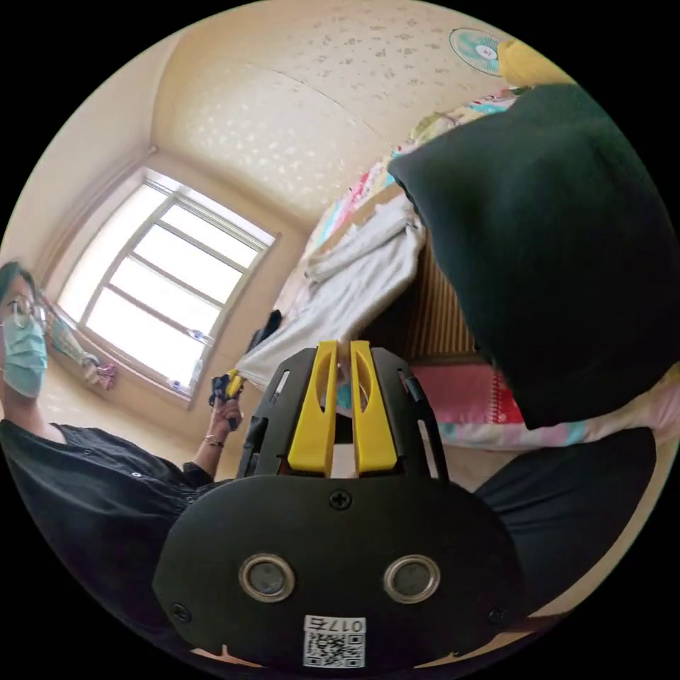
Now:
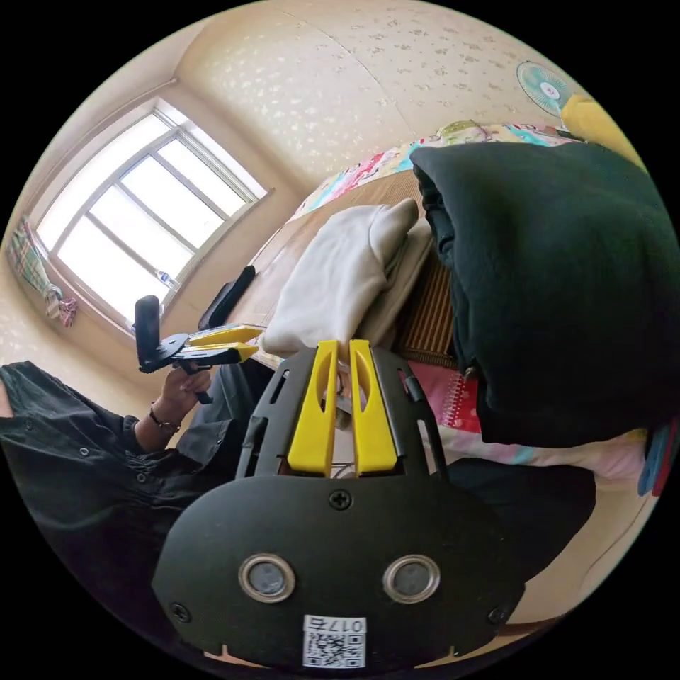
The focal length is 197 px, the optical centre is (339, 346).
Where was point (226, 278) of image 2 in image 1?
[255, 326]
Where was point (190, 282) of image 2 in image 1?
[223, 335]
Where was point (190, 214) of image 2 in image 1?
[209, 273]
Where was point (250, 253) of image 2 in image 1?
[272, 299]
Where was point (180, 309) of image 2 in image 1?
[218, 362]
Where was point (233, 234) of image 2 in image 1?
[253, 284]
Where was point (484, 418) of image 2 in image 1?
[520, 405]
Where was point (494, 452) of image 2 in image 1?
[546, 438]
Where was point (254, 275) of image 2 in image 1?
[281, 317]
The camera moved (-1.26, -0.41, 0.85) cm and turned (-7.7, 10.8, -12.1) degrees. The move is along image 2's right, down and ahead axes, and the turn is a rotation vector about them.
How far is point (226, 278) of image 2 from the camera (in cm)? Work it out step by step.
In image 1: (255, 326)
Lens distortion: too large to triangulate
Estimated depth ~ 166.3 cm
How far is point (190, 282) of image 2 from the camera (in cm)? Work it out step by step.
In image 1: (223, 335)
Lens distortion: too large to triangulate
Estimated depth ~ 146.6 cm
